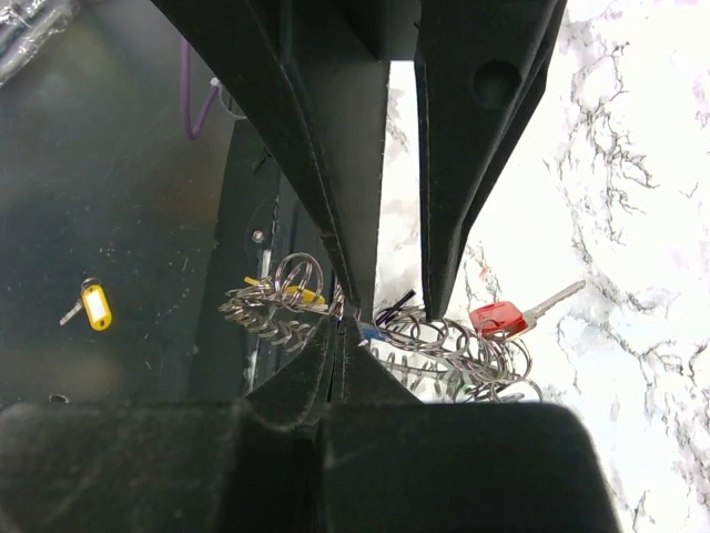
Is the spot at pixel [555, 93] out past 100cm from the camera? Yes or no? no
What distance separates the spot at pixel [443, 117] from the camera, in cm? The depth is 8.2cm.
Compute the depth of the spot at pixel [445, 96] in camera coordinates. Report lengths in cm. 7.8cm.
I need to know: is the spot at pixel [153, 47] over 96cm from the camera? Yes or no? no
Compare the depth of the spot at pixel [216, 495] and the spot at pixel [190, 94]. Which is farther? The farther one is the spot at pixel [190, 94].
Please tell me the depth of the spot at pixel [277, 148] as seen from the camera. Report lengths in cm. The spot at pixel [277, 148] sits about 10.0cm away.
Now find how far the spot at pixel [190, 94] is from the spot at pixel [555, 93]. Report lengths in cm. Around 38.5cm, point to point.
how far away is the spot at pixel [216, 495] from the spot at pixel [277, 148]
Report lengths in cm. Somewhere around 8.1cm.
